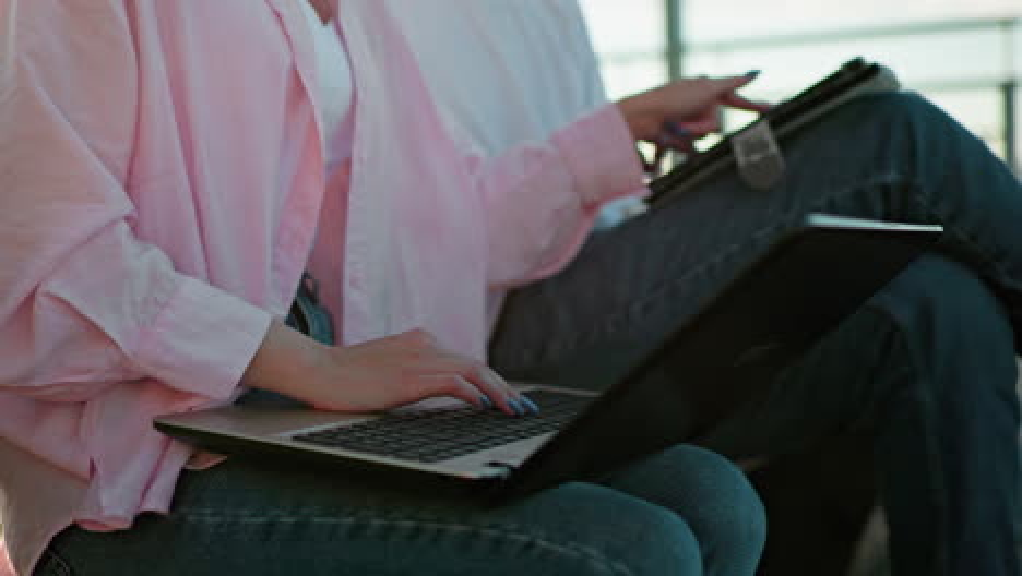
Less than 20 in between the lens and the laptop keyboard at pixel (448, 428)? No.
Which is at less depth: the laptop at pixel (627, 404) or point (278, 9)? The laptop at pixel (627, 404) is nearer the lens.
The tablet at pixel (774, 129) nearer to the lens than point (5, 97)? No.
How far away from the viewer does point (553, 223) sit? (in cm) Its depth is about 136.5 cm.
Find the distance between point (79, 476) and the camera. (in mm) The camera is 1016 mm from point (79, 476).
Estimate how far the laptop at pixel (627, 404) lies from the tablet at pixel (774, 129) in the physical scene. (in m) The distance is about 0.511 m.
